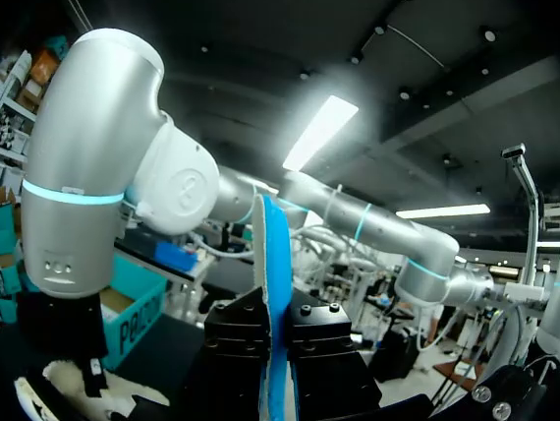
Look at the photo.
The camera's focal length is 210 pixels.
Prompt: From the spot at <422, 177>, how far is the spot at <378, 136> (meters)? No need to be exact.
Response: 1.2 metres

Prompt: At what distance from the camera does the spot at <378, 136> appear (meters)? No need to be exact.
Response: 2.4 metres

Prompt: How far from the camera would you say the spot at <369, 121> is (meters)? No need to be exact.
Response: 2.3 metres

Prompt: From this vantage point, how far off is the spot at <233, 162> (meters)? No need to be exact.
Response: 4.5 metres

Prompt: What's the depth to the spot at <410, 104> (meters)? No need to be exact.
Response: 1.8 metres

